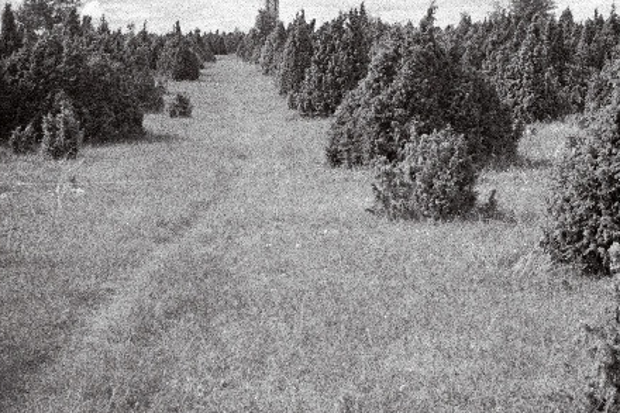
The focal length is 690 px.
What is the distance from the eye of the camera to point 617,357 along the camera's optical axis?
7570 mm

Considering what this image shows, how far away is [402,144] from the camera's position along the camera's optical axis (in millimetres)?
23212

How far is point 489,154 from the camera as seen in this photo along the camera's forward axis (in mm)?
24917

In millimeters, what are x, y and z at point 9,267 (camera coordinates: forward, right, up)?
(14369, -5917, -1195)

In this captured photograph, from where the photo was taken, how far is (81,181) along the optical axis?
23.6 metres

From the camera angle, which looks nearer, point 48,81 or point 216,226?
point 216,226

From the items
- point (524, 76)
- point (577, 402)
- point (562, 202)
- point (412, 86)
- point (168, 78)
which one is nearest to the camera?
point (577, 402)

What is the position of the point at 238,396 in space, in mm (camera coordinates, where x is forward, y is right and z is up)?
(9071, -900, -2461)

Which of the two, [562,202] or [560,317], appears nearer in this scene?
[560,317]

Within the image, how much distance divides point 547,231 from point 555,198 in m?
0.70

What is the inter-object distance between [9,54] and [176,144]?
42.9 ft

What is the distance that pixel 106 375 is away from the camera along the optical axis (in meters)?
9.75

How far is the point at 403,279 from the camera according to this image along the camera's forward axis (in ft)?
43.8

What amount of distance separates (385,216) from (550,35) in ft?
97.0

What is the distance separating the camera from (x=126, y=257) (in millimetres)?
15431

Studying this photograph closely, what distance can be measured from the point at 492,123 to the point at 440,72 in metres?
2.86

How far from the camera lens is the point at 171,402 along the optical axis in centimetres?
898

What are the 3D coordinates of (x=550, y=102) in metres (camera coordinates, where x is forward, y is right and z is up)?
(38.45, 13.95, 6.06)

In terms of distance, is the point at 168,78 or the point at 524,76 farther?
the point at 168,78

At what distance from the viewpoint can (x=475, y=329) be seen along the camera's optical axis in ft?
35.2

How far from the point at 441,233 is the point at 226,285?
5.74m

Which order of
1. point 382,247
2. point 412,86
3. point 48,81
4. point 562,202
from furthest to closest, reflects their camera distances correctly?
point 48,81 > point 412,86 > point 382,247 > point 562,202

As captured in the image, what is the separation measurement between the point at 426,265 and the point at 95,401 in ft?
24.0
